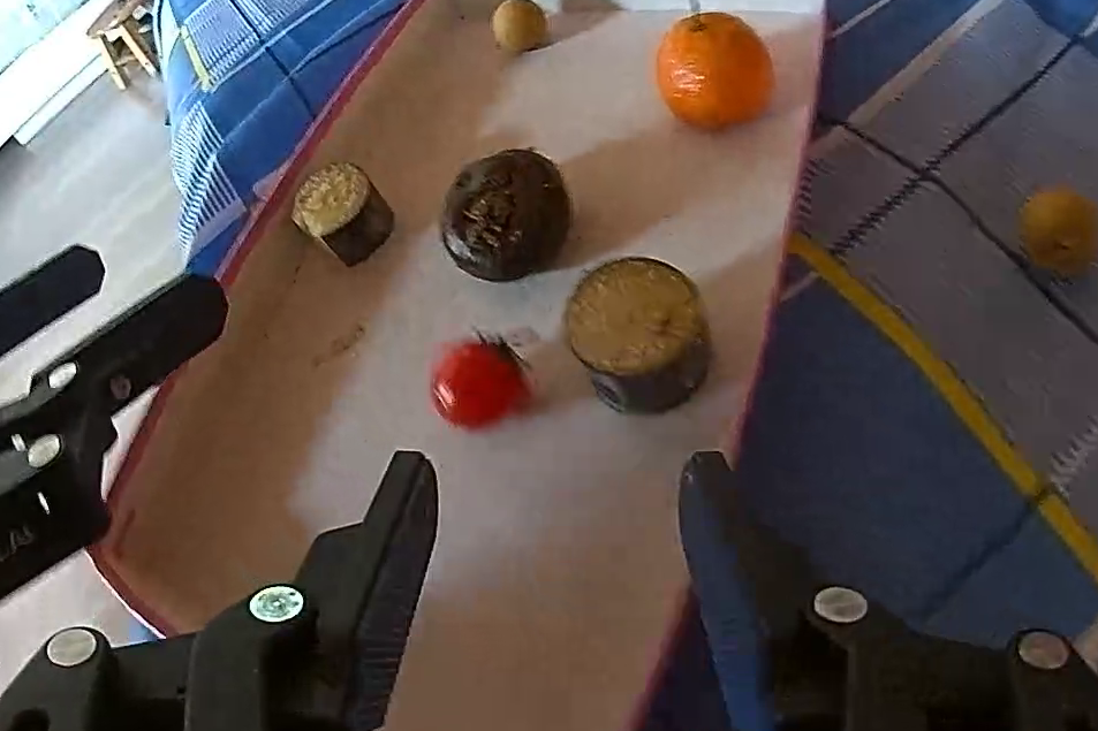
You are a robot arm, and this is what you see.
Sorting the small red tomato near (478, 382) and the orange near (716, 76) by pixel row counted from the top, largest first, which ends up first in the list: the orange near (716, 76) or the small red tomato near (478, 382)?
the small red tomato
With x increasing rightward in the image, would sorting the list [the small red tomato near (478, 382), the orange near (716, 76)] by ascending x leave it unchanged?
yes
Suppose a robot drags the orange near (716, 76) a little to the right. Relative to the image, is that toward the centre or away from the centre?
away from the centre
